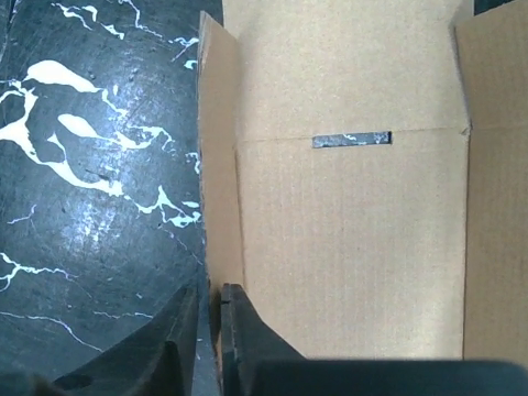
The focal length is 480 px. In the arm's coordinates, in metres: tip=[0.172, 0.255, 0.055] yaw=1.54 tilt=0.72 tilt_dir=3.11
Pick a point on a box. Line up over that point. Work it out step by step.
Box: at (482, 238)
Where the gripper would land: (209, 266)
Error right in the image ≈ 0.102 m
Error up in the image ≈ 0.013 m
Image right, in the arm's axes = (cos(yaw), sin(yaw)) = (cos(1.54), sin(1.54)) = (0.031, 1.000)
Image up, in the arm's axes = (-sin(yaw), cos(yaw)) = (-1.000, 0.031)
Move = error right × image right + error up × image up = 0.102 × (0.031, 1.000) + 0.013 × (-1.000, 0.031) = (-0.010, 0.102) m
Goal = tip + move = (0.172, 0.255) + (-0.010, 0.102) = (0.162, 0.357) m
Distance to move = √((-0.010)² + 0.102²) = 0.102 m
Lined up before the move (within 0.02 m)? 0.102 ≥ 0.02, so no
